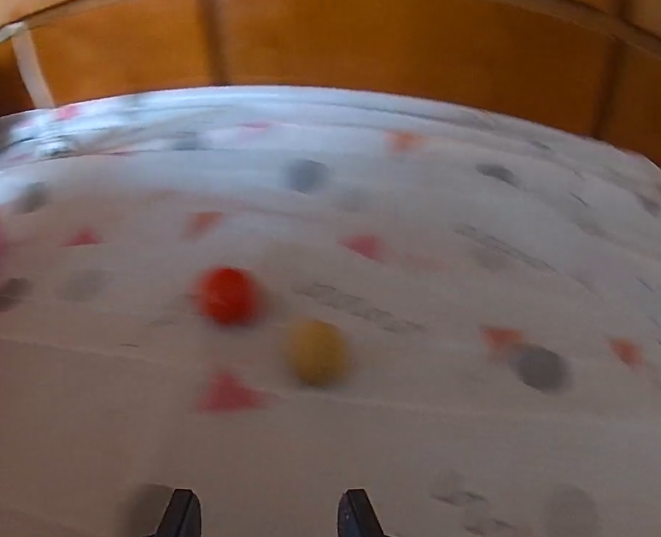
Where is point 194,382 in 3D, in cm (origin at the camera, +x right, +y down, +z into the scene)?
(-5.9, 4.9, 18.4)

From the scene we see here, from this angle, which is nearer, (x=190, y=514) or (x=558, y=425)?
(x=190, y=514)

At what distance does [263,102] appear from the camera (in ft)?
1.347

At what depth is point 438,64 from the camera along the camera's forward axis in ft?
1.297

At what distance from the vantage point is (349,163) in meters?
0.323

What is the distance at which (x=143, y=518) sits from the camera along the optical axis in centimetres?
13.3

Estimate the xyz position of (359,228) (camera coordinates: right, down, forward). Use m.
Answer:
(0.018, -0.025, 0.281)

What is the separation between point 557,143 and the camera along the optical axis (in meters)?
0.391

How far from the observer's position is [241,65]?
0.423m

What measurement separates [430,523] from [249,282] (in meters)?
0.134

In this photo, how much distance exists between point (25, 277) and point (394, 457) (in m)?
0.243

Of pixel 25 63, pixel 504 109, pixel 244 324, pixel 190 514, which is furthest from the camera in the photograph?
pixel 504 109

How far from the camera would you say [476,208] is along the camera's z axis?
30.2 centimetres

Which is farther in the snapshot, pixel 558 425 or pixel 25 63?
pixel 25 63

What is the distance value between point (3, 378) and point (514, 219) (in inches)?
12.83

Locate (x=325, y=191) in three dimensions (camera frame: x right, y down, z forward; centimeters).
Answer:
(-0.3, -5.4, 31.0)

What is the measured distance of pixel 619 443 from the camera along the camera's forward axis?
0.169 m

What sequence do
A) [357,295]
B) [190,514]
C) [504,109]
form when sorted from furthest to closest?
[504,109]
[357,295]
[190,514]

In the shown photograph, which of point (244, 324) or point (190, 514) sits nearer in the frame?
point (190, 514)

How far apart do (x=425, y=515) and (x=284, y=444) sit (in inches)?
2.42

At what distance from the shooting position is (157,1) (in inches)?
15.01

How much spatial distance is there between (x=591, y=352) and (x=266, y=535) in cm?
19.1

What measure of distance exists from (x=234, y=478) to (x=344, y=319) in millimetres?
97
